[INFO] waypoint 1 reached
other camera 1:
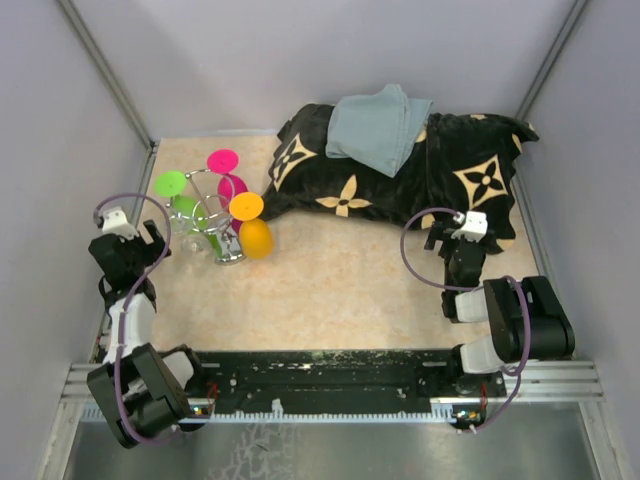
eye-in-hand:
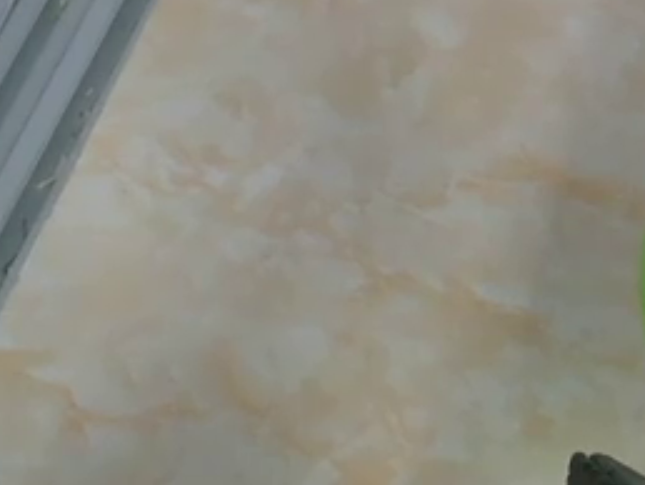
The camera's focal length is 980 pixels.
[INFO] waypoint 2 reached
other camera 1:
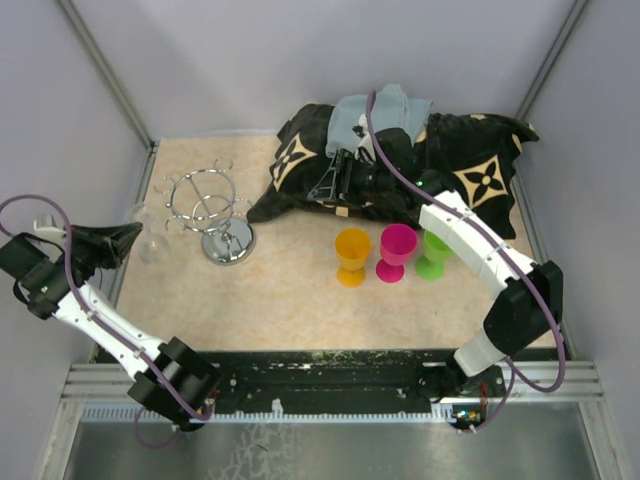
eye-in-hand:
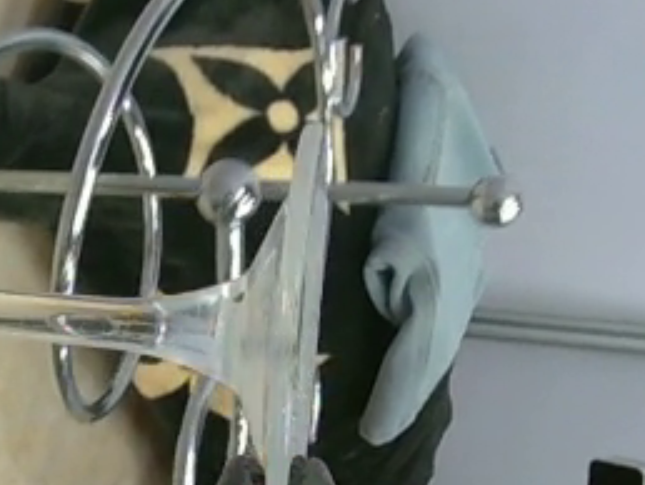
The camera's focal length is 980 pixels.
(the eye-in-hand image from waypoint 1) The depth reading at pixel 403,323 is 11.2 inches.
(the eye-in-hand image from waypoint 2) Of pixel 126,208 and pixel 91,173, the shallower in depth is pixel 91,173.
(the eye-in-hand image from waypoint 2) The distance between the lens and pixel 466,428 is 46.4 inches.
